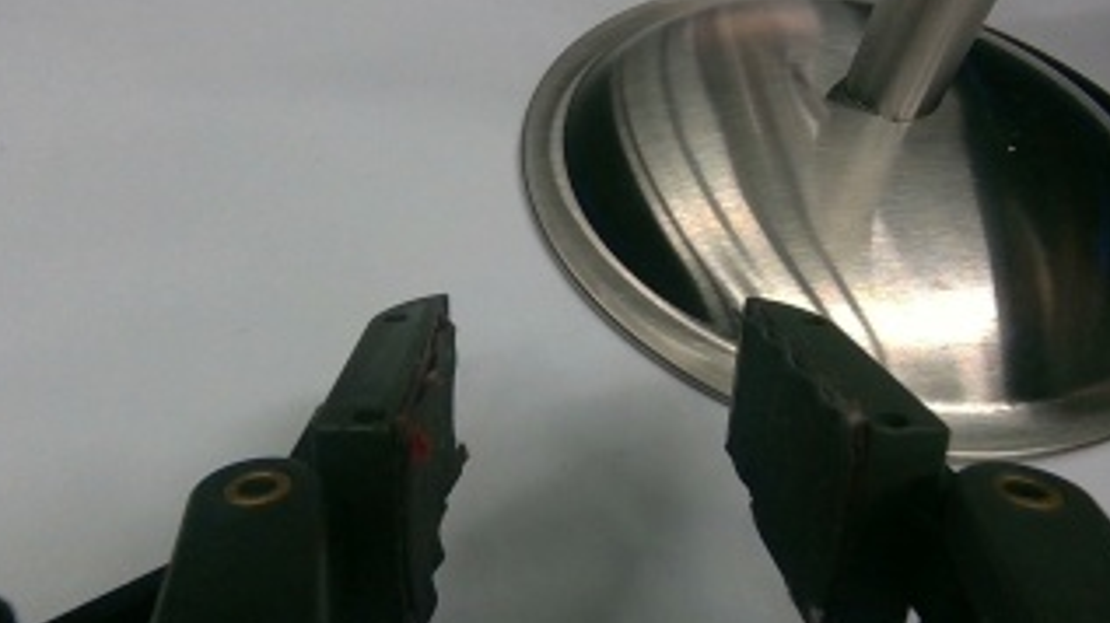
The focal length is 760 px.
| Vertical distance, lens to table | 4.2in |
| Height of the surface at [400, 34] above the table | 0.0in |
